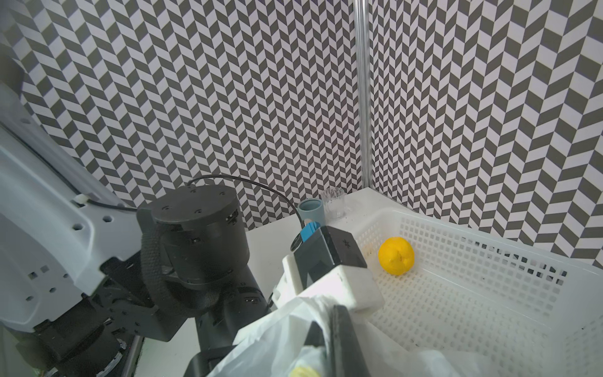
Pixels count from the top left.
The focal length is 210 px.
Seen from the camera, the point at (145, 53) lies at a depth of 0.467 metres.
In this image, the depth of the point at (427, 239) is roughly 0.427 metres.
In this photo, of the point at (130, 357) and the point at (138, 78), the more distant one is the point at (138, 78).
Comparing the point at (515, 192) and the point at (322, 182), the smaller distance from the camera belongs to the point at (515, 192).
The photo places the fruit seen at (396, 256) at a depth of 0.424 metres.
A straight line from the point at (138, 78) to the point at (427, 239) would be 0.712 metres long.
